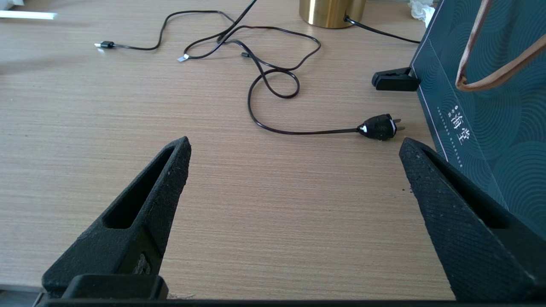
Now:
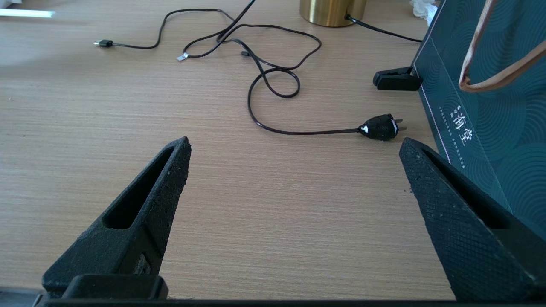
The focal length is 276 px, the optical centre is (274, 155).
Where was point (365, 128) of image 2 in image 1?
[364, 128]
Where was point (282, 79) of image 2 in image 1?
[281, 80]
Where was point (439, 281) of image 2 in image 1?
[438, 278]
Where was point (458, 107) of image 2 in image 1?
[455, 107]
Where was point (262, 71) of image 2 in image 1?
[262, 72]
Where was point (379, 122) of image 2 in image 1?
[377, 122]
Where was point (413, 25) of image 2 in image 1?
[411, 27]
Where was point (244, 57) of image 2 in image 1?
[244, 58]
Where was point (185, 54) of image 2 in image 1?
[185, 55]
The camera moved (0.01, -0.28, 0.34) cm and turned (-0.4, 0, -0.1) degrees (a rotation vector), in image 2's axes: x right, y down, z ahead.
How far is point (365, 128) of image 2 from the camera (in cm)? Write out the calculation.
In image 1: (364, 128)
Lens distortion: small
With the camera's turn undone = (364, 128) rotated by (0.4, 0, 0.1) degrees = (364, 126)
Parallax in y = 126 - 128 = -2 px, too small to triangulate
Depth ≈ 33.2 cm
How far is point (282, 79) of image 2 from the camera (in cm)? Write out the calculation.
In image 1: (281, 80)
Lens distortion: small
With the camera's turn undone = (281, 80) rotated by (0.4, 0, 0.1) degrees = (281, 78)
Parallax in x = 281 - 282 = -1 px, too small to triangulate
Depth ≈ 41.1 cm
